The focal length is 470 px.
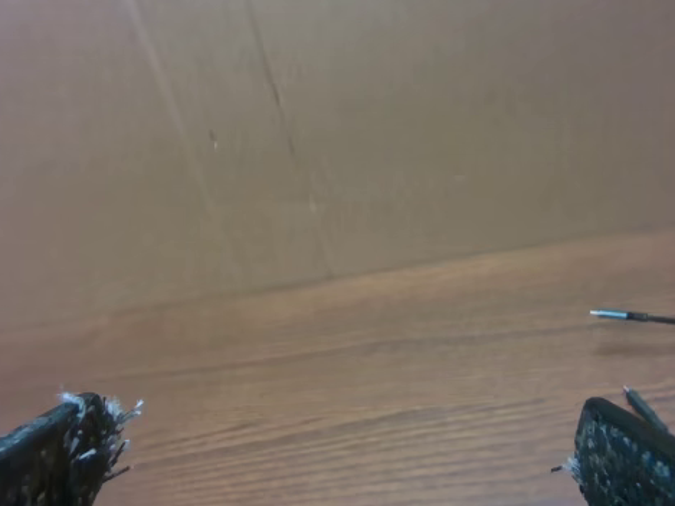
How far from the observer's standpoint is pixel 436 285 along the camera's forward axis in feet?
1.883

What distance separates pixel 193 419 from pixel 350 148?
355 millimetres

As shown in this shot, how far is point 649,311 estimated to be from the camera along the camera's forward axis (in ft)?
1.408

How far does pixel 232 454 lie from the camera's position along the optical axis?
0.424 metres

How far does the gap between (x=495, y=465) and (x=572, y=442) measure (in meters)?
0.058

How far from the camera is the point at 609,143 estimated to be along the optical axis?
0.521 m

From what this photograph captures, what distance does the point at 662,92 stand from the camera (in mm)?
488

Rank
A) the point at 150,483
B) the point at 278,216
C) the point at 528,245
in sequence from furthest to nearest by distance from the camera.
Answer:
the point at 278,216 → the point at 528,245 → the point at 150,483

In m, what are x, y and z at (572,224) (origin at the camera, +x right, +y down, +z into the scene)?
(0.293, -0.035, 0.572)

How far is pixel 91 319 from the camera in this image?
777mm

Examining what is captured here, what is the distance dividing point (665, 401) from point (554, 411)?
3.12 inches

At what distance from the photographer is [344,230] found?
0.632m

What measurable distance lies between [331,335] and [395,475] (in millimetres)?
207

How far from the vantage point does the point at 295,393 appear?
1.550 ft

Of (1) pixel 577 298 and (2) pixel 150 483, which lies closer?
(2) pixel 150 483

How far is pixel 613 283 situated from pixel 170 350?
53.6cm

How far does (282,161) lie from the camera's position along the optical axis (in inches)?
23.78

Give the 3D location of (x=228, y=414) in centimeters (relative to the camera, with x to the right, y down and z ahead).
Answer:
(-10.9, 16.2, 47.3)

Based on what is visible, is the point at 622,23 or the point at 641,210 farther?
the point at 641,210

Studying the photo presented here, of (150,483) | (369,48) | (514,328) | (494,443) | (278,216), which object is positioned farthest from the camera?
(278,216)

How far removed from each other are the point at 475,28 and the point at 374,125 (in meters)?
0.152

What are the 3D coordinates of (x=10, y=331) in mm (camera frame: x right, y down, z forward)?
(-573, 137, 832)

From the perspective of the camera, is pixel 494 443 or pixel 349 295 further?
pixel 349 295
